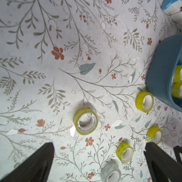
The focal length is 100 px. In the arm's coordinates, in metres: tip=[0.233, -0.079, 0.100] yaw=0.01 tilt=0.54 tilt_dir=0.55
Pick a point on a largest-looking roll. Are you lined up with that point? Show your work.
Largest-looking roll: pixel (86, 121)
Going straight down, the gripper lands at: (77, 111)
Offset right in the picture ≈ 0.018 m
Offset up in the picture ≈ -0.027 m
Picture right, in the arm's axes = (cos(yaw), sin(yaw)) = (cos(0.01), sin(0.01)) = (1.000, 0.010)
Picture up, in the arm's axes = (-sin(yaw), cos(yaw)) = (-0.010, 1.000)
Move = offset right · picture right + offset up · picture up = 0.018 · (1.000, 0.010) + (-0.027) · (-0.010, 1.000) = (0.018, -0.027) m
New position = tip + move = (0.233, -0.079) + (0.018, -0.027) = (0.251, -0.106) m
Distance to move = √(0.018² + (-0.027)²) = 0.032 m
Lined up (within 0.02 m)? 0.032 ≥ 0.02, so no
